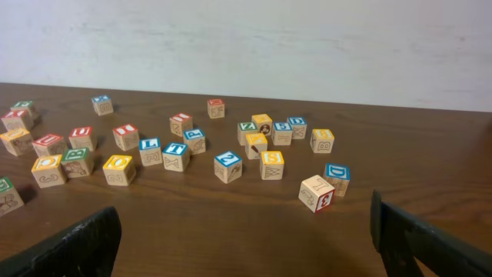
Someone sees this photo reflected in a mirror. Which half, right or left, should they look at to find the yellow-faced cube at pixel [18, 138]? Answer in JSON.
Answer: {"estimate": "right"}
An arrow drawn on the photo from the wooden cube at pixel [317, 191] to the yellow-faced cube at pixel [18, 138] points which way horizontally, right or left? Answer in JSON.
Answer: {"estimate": "left"}
